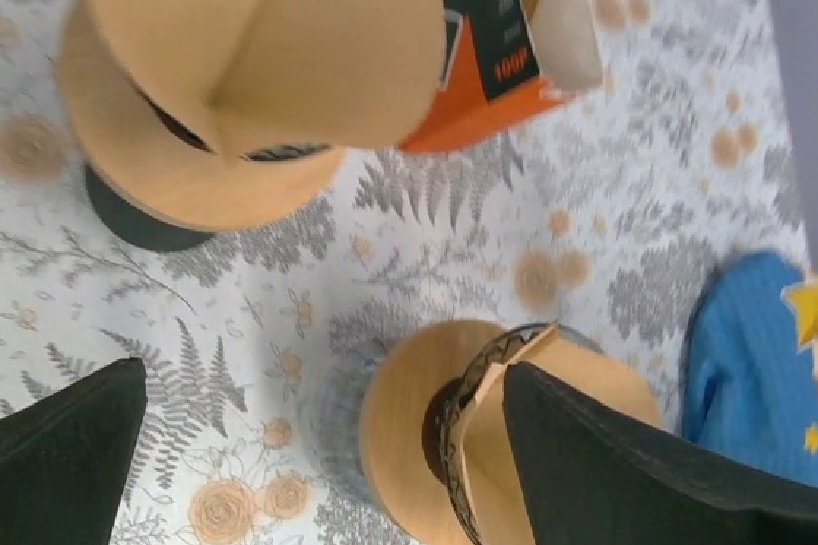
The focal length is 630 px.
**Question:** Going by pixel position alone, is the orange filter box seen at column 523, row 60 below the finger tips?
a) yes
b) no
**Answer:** b)

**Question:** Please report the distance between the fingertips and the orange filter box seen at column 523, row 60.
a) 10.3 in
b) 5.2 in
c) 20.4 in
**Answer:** a)

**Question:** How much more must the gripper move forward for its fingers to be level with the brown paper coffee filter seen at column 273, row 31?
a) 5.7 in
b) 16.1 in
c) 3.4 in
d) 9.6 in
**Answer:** a)

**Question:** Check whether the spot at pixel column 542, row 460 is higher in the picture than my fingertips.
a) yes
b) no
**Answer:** b)

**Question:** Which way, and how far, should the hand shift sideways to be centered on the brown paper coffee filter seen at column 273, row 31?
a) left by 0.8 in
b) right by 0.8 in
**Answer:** a)

